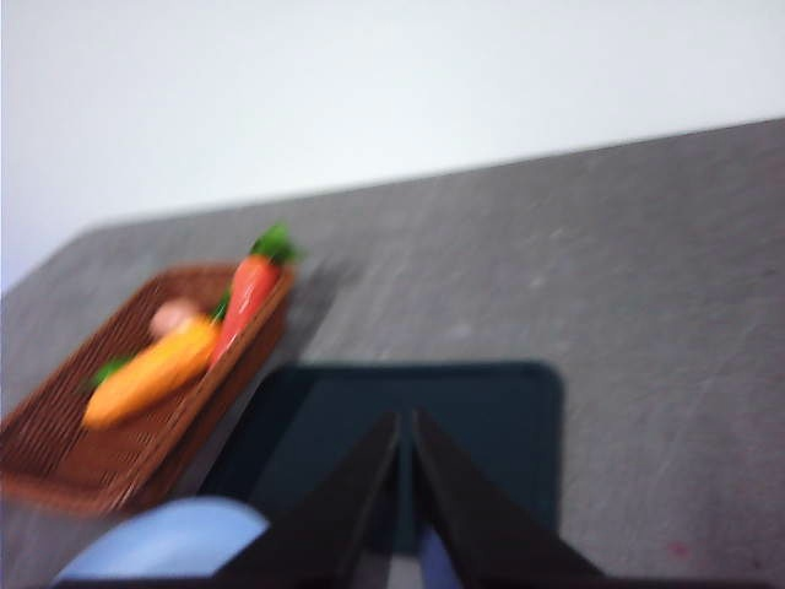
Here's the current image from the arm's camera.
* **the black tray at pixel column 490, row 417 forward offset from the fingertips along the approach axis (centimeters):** 24.1
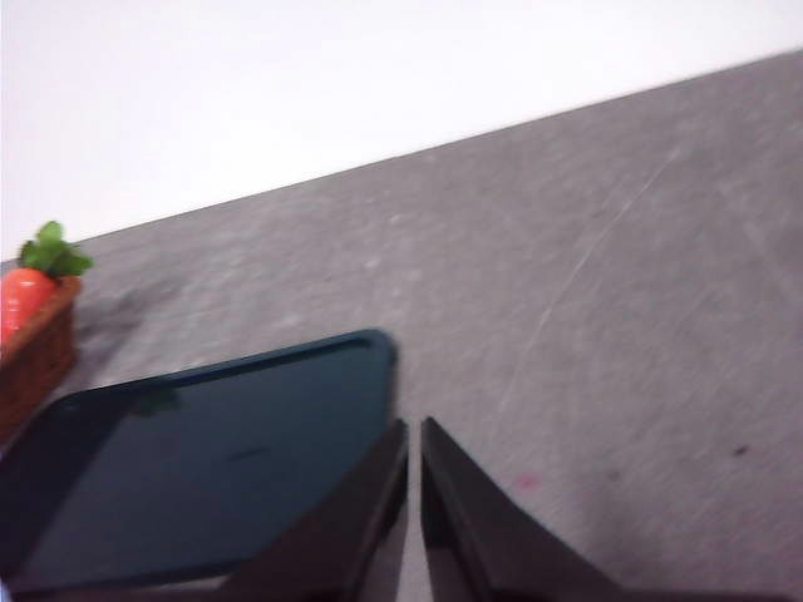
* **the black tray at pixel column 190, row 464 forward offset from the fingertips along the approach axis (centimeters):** 16.5
